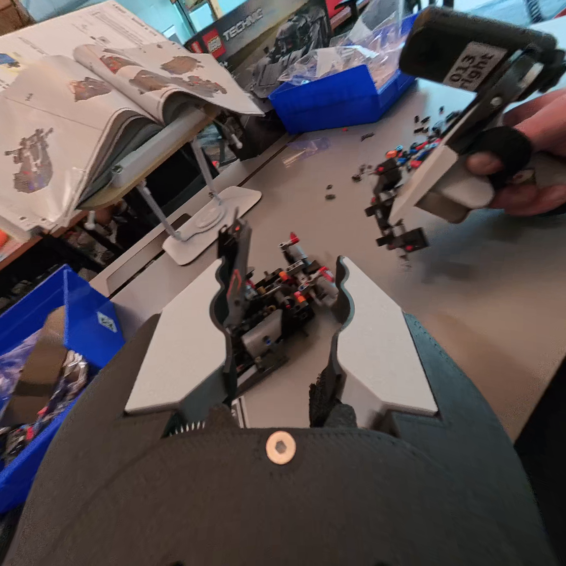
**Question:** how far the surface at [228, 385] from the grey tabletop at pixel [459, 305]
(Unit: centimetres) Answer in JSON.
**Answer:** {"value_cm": 22}

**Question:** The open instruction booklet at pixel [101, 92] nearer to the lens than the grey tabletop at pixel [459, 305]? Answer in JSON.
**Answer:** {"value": false}

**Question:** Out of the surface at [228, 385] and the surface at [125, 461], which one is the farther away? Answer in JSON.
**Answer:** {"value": "surface at [228, 385]"}

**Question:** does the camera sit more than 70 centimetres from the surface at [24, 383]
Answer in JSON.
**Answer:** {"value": false}

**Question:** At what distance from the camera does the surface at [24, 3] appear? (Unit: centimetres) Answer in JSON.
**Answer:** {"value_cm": 401}

